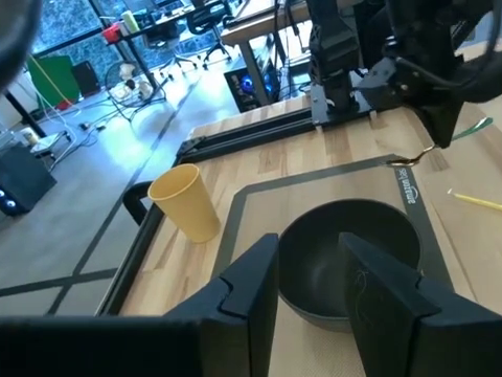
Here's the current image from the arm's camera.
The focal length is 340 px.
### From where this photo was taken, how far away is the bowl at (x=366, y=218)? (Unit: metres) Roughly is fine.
0.38

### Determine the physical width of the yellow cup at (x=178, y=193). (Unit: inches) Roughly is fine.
3

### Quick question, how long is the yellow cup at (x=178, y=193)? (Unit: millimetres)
124

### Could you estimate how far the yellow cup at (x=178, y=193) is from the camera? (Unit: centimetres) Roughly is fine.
47

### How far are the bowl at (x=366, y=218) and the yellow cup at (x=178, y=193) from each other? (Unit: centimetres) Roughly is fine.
26

